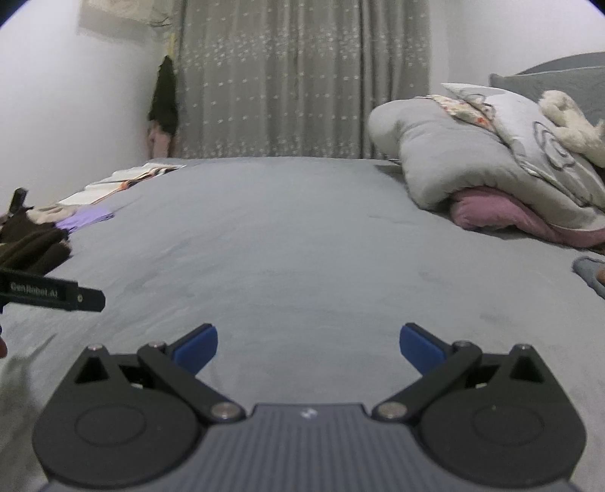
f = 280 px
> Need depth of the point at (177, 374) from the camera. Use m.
0.068 metres
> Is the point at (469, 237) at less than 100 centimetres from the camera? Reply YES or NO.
YES
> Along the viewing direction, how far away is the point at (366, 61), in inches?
75.1 inches
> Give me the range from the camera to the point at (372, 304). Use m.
0.294 metres
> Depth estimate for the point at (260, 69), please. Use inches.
80.2 inches
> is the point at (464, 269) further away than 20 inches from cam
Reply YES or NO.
NO
